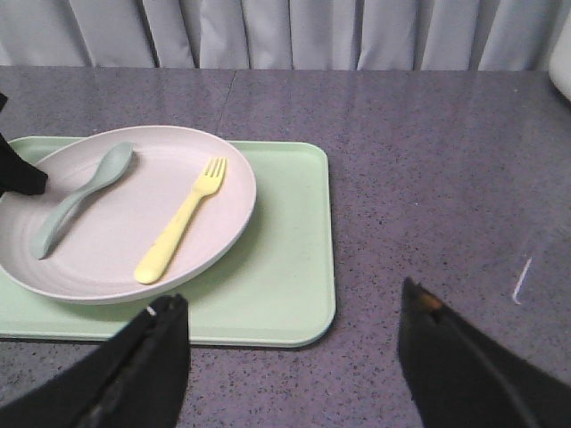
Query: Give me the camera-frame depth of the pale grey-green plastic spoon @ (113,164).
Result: 46.9 cm.
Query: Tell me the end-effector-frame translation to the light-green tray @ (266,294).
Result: Left: 1.8 cm, down: 12.1 cm, forward: 20.6 cm.
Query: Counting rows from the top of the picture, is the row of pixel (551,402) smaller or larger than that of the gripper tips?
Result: Larger.
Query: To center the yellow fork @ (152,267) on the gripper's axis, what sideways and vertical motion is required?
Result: Left: 11.5 cm, down: 11.0 cm.
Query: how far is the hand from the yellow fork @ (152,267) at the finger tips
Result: 28.0 cm.
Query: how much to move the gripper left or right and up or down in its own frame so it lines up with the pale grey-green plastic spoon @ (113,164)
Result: Left: 18.5 cm, down: 5.5 cm.
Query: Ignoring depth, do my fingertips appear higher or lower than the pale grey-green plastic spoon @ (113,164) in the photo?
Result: Lower.
